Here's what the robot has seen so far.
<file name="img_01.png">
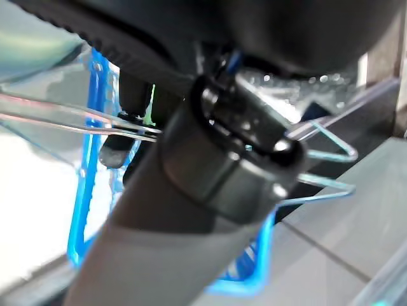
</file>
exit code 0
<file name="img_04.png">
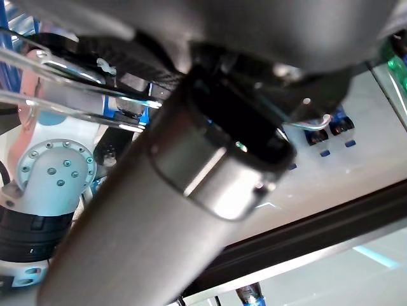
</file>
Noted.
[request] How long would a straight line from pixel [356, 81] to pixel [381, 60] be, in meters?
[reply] 0.09 m
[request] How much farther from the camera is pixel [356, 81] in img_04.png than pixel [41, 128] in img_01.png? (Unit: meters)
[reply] 0.23 m
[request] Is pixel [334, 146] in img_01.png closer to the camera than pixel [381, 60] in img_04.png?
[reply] no
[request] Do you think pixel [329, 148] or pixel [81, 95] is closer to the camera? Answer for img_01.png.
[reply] pixel [81, 95]
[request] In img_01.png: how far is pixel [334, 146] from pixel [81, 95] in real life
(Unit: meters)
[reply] 0.90 m
